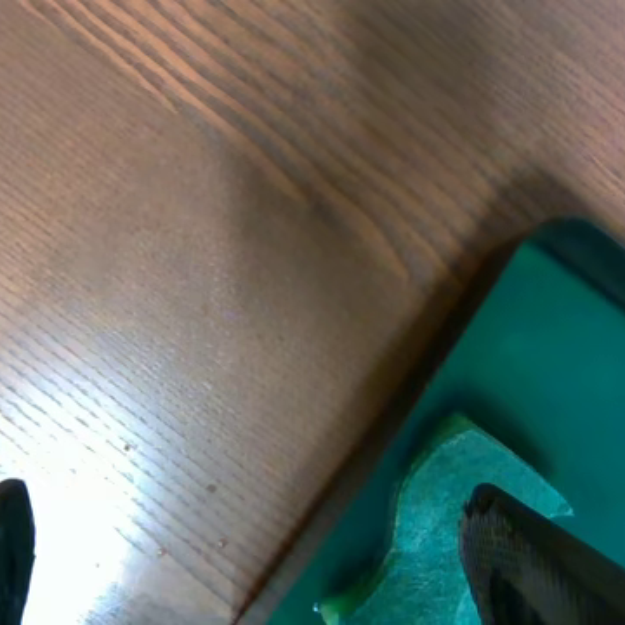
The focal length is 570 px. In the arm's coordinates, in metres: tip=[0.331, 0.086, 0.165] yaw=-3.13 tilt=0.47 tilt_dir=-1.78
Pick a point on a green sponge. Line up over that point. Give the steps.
Green sponge: at (412, 592)
Where the gripper would land: (206, 383)
Gap right in the image ≈ 0.091 m
Gap up in the image ≈ -0.090 m
Image right, in the arm's axes = (cos(yaw), sin(yaw)) = (cos(-3.13), sin(-3.13)) = (-1.000, -0.012)
Image up, in the arm's axes = (-sin(yaw), cos(yaw)) = (0.012, -1.000)
Move = gap right × image right + gap up × image up = 0.091 × (-1.000, -0.012) + (-0.090) × (0.012, -1.000) = (-0.092, 0.089) m
New position = tip + move = (0.331, 0.086) + (-0.092, 0.089) = (0.239, 0.175) m
Length of the move = √((-0.092)² + 0.089²) = 0.128 m
Already lined up (within 0.02 m)? 0.128 ≥ 0.02, so no
